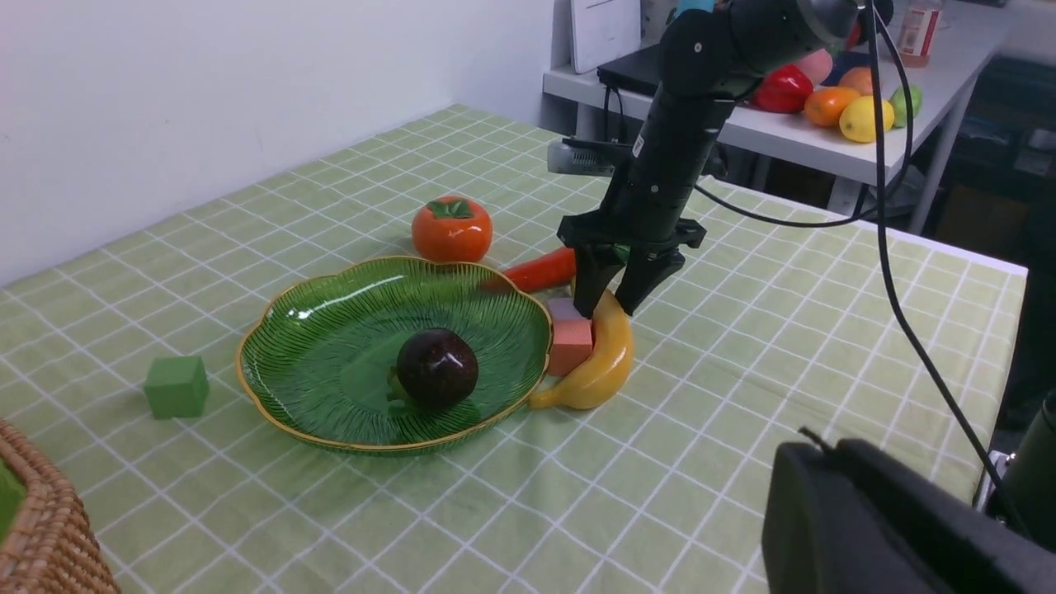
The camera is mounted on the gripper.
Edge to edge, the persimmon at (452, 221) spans 0.074 m.
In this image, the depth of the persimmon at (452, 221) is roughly 0.675 m.
